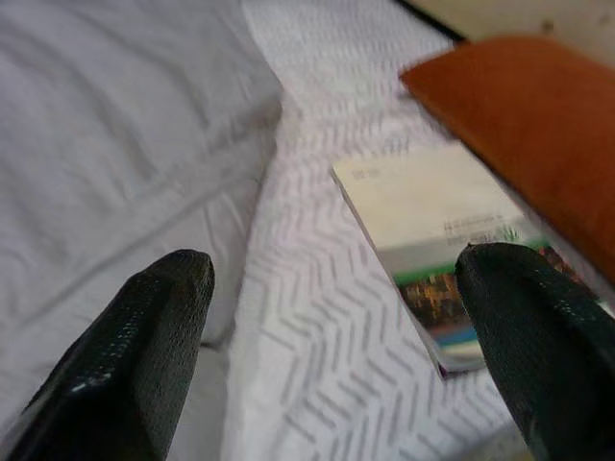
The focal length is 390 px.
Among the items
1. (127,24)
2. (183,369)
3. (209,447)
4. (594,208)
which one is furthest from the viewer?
(127,24)

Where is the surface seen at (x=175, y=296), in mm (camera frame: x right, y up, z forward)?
(-26, -13, 75)

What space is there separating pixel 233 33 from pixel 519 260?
0.72m

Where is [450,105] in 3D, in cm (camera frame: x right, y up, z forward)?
(19.7, 17.5, 54.1)

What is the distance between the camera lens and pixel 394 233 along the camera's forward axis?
0.42 m

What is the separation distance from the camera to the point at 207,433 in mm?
259

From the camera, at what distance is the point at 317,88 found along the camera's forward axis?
24.72 inches

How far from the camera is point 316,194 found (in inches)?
18.05

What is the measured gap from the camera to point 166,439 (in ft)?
0.24

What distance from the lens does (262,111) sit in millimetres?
496

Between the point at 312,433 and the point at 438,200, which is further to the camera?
the point at 438,200

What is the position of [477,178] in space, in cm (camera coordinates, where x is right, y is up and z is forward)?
(21.5, 6.6, 49.5)

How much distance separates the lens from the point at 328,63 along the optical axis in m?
0.69

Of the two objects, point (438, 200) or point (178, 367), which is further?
point (438, 200)

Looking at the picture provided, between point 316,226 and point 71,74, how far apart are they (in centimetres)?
41.7

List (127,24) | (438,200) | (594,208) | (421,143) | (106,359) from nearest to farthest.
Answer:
1. (106,359)
2. (594,208)
3. (438,200)
4. (421,143)
5. (127,24)

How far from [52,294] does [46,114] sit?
30.9 centimetres

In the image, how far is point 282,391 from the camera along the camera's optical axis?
30.3 cm

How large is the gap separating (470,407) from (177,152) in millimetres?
398

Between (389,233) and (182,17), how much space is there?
0.57 m

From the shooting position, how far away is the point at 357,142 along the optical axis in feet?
1.76

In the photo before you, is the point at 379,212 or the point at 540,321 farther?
the point at 379,212

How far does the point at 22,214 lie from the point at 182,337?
15.24 inches
